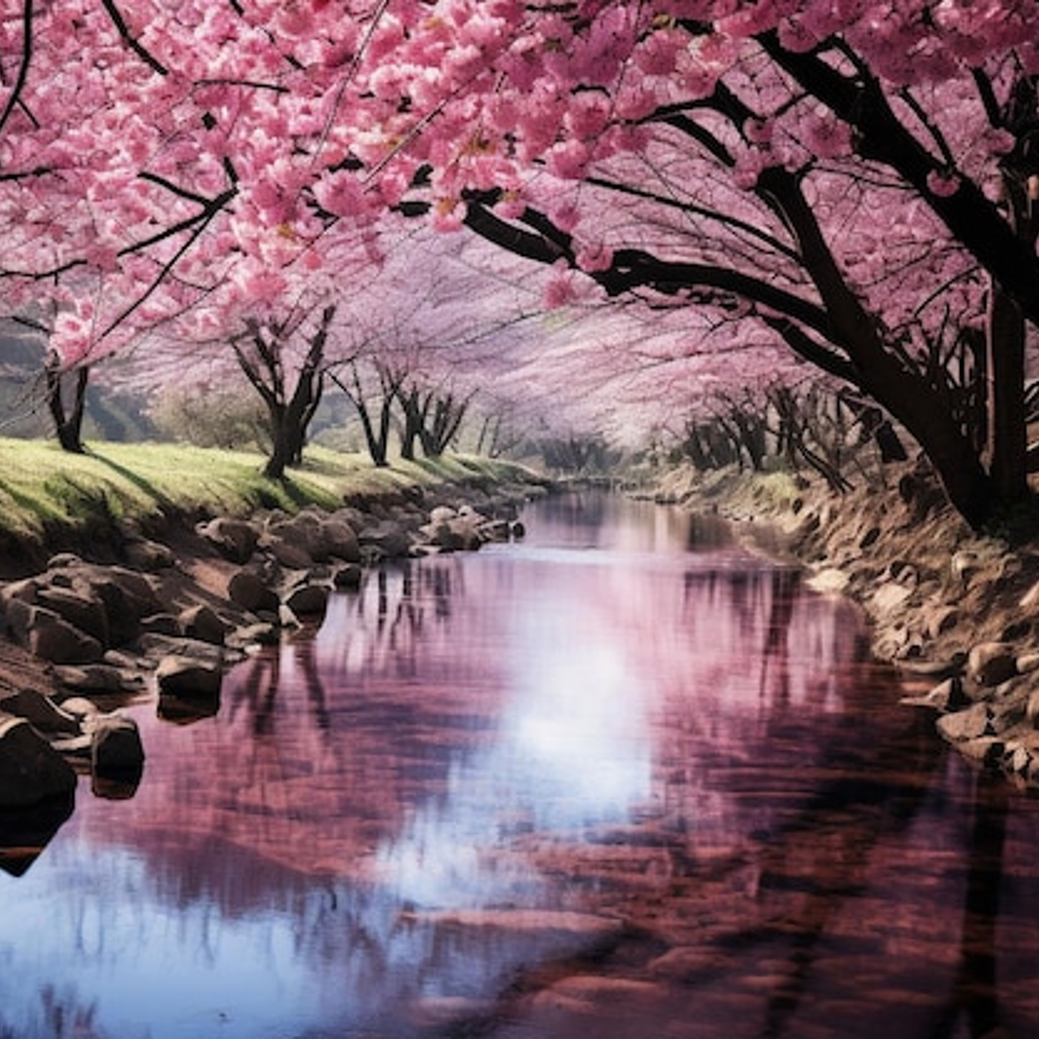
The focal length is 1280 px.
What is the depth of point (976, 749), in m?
9.098
